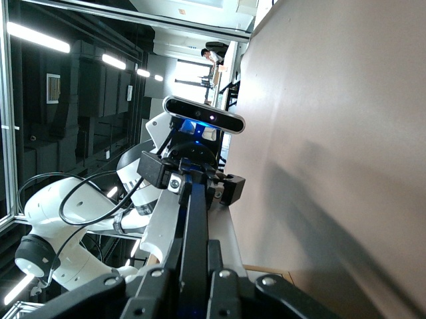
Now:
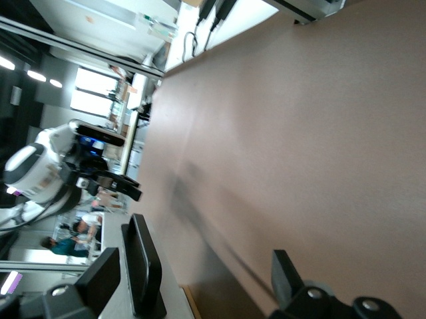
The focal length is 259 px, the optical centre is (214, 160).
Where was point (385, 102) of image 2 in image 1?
out of view
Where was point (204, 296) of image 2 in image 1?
[312, 290]
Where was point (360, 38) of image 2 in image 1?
out of view
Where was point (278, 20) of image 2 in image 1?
out of view
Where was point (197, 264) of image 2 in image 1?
[300, 244]
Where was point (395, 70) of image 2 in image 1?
out of view
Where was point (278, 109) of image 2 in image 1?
out of view
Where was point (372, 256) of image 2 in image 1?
out of view
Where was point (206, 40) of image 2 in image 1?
out of view
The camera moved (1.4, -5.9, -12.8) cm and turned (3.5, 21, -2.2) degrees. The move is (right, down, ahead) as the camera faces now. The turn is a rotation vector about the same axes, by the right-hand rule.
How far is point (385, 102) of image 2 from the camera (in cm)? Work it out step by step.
Same point in image 1: out of view, so can't triangulate
Depth ~ 21.9 cm
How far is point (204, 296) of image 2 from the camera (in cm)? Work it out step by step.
Same point in image 1: (312, 290)
Lens distortion: small
With the camera's turn undone = (312, 290) rotated by (-3.5, -21, 2.2) degrees = (209, 303)
Shift in y = 303 - 296 = 7 px, too small to triangulate
Depth ~ 44.3 cm
